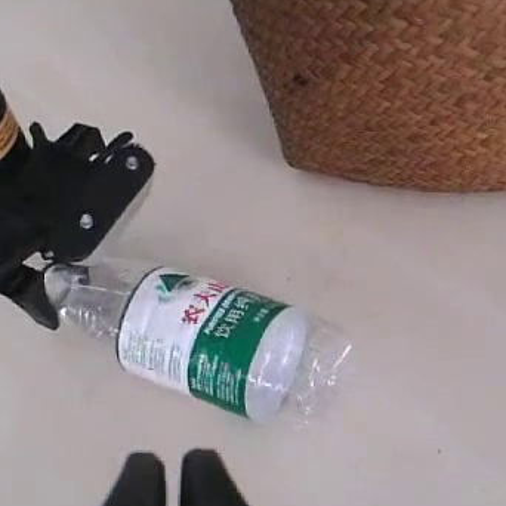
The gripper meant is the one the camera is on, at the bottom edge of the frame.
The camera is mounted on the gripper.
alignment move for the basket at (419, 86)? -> right: 12.8 cm, up: 4.8 cm
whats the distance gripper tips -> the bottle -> 25.7 cm
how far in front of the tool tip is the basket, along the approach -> 28.6 cm
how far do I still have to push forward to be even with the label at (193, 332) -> 26.0 cm
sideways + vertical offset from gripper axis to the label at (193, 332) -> right: 1.3 cm, down: 7.5 cm
